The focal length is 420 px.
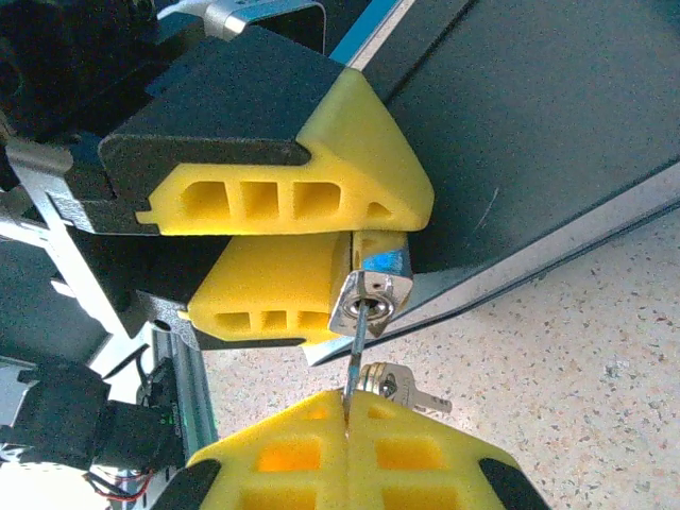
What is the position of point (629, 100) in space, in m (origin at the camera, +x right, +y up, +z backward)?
(0.057, 0.031, -0.081)

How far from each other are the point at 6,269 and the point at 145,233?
26.73 inches

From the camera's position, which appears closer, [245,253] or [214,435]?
[245,253]

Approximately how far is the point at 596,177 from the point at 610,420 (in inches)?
6.31

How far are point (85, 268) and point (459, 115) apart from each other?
101mm

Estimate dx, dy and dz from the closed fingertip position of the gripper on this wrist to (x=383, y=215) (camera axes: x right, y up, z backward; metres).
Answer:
(0.008, 0.045, -0.002)

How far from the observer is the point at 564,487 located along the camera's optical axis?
19.5 cm

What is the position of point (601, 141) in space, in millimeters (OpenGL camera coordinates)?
(54, 24, -85)

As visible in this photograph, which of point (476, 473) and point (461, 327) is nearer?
point (476, 473)

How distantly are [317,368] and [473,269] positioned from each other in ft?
0.826

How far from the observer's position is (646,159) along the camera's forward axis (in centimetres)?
8.0

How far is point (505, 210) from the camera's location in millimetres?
102

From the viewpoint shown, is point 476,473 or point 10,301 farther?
point 10,301

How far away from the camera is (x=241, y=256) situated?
0.124 m

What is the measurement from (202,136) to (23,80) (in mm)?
41

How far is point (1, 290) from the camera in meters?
0.613

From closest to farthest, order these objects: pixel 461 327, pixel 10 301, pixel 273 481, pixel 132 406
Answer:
1. pixel 273 481
2. pixel 461 327
3. pixel 132 406
4. pixel 10 301

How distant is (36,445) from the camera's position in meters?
0.334

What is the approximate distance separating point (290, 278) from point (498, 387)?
0.170 metres

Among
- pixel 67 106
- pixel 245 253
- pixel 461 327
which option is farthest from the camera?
pixel 461 327

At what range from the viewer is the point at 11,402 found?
339 mm

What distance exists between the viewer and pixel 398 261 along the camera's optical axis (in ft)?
0.315

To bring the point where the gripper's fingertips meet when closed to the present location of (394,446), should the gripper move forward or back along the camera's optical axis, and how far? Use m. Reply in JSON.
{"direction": "back", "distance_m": 0.022}

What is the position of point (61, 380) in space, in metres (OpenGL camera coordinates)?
(-0.253, -0.110, -0.371)

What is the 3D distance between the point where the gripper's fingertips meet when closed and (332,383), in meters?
0.238

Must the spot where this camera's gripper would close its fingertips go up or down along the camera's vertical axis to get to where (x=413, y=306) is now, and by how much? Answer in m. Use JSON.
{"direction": "up", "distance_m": 0.020}

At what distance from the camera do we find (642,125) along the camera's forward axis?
0.263 ft
